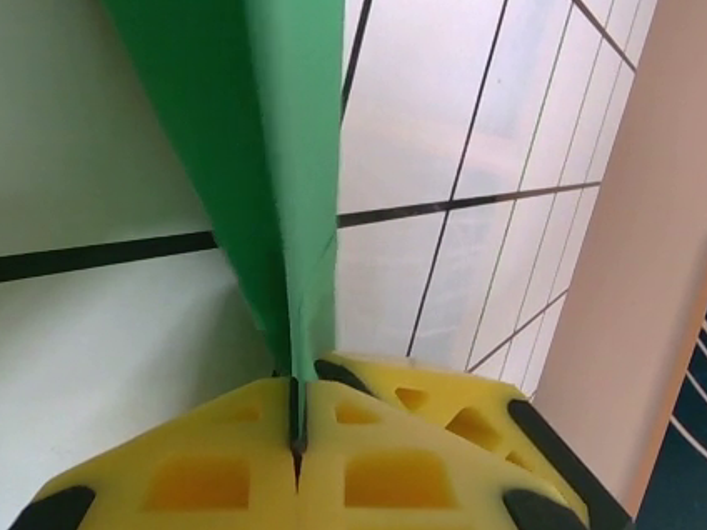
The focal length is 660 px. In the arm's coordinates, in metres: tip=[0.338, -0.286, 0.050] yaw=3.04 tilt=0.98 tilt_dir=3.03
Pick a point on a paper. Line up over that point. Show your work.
Paper: pixel (227, 20)
Where the gripper would land: (108, 314)
Gap right in the picture ≈ 0.023 m
Gap up in the picture ≈ 0.048 m
Picture right, in the arm's axes = (cos(yaw), sin(yaw)) = (cos(3.04), sin(3.04)) = (-0.995, 0.101)
Picture up, in the arm's axes = (-sin(yaw), cos(yaw)) = (-0.101, -0.995)
Move = gap right × picture right + gap up × picture up = 0.023 × (-0.995, 0.101) + 0.048 × (-0.101, -0.995) = (-0.028, -0.045) m
Target = tip + move = (0.338, -0.286) + (-0.028, -0.045) = (0.310, -0.331) m
Distance to move = √((-0.028)² + (-0.045)²) = 0.053 m
Lined up before the move (within 0.02 m)? 0.053 ≥ 0.02, so no
